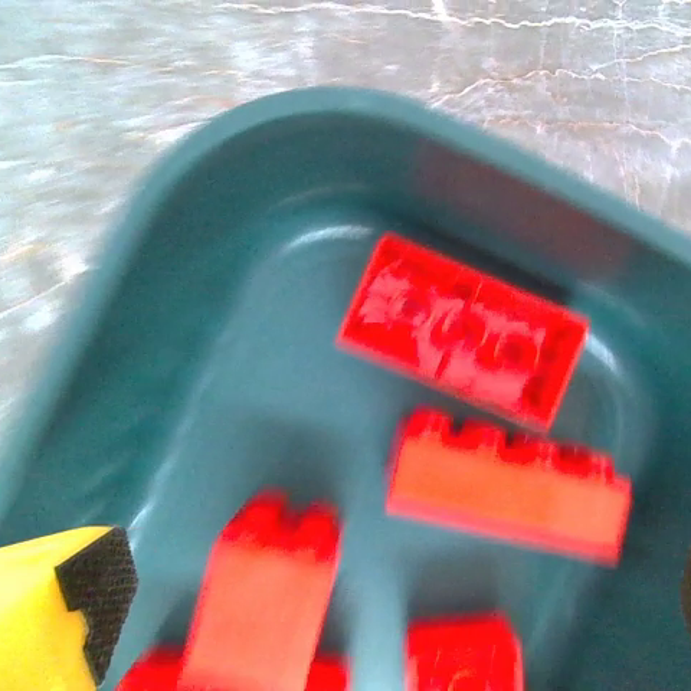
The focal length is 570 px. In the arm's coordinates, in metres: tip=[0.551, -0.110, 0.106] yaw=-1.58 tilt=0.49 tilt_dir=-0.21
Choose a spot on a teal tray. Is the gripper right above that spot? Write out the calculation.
Teal tray: pixel (197, 387)
Going straight down, the gripper lands at: (388, 489)
Offset right in the picture ≈ -0.057 m
Offset up in the picture ≈ 0.024 m
Picture right, in the arm's axes = (cos(yaw), sin(yaw)) = (cos(-1.58), sin(-1.58)) = (-0.009, -1.000)
Picture up, in the arm's axes = (-sin(yaw), cos(yaw)) = (1.000, -0.009)
Move = offset right * picture right + offset up * picture up = -0.057 * (-0.009, -1.000) + 0.024 * (1.000, -0.009) = (0.025, 0.057) m
Target = tip + move = (0.551, -0.110) + (0.025, 0.057) = (0.576, -0.053) m
Length of the move = sqrt(0.025^2 + 0.057^2) = 0.062 m
Lined up (within 0.02 m)? 0.062 >= 0.02, so no
